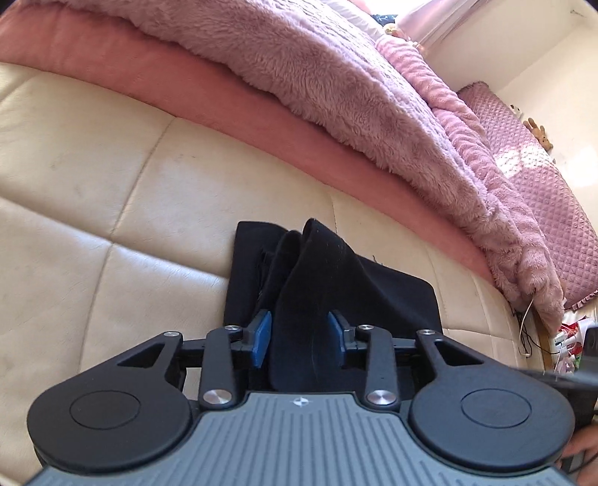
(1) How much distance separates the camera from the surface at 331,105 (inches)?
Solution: approximately 12.1 in
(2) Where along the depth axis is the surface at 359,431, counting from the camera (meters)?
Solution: approximately 0.050 m
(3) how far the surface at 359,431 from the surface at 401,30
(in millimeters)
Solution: approximately 2362 mm
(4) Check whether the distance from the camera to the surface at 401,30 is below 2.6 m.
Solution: yes
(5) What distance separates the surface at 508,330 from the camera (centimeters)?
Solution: approximately 54.8 cm
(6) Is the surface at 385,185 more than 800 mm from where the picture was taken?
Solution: no
